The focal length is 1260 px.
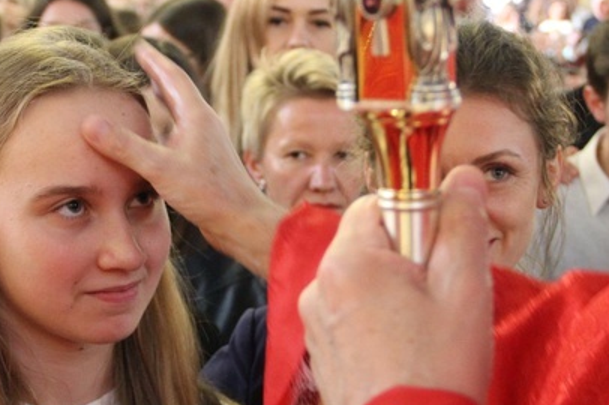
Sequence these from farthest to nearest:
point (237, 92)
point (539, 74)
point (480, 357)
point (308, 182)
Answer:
1. point (237, 92)
2. point (308, 182)
3. point (539, 74)
4. point (480, 357)

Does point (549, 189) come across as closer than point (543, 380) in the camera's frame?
No

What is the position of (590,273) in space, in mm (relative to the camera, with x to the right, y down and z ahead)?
(242, 61, 1075)

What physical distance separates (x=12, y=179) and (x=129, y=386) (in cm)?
32

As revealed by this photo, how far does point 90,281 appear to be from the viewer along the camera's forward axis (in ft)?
4.77

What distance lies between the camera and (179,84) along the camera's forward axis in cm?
145

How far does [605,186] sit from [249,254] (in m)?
1.63

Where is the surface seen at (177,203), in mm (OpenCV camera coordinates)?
(-139, 1, 1374)

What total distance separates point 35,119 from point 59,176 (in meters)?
0.09

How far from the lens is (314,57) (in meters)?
2.66

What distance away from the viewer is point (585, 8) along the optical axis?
14.8 m

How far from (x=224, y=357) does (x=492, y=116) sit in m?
0.71

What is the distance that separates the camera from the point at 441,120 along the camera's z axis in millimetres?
847

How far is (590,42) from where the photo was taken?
3.05 meters

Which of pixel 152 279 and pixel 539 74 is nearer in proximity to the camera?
pixel 152 279

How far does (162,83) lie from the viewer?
1452 millimetres

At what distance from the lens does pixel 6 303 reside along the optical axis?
5.00ft

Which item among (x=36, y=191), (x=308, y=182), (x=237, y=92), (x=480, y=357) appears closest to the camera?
(x=480, y=357)

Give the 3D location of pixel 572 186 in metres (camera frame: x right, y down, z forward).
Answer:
(0.60, -0.03, 2.85)

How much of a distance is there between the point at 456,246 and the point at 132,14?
444 centimetres

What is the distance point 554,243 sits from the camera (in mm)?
2538

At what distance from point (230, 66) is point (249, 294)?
0.95m
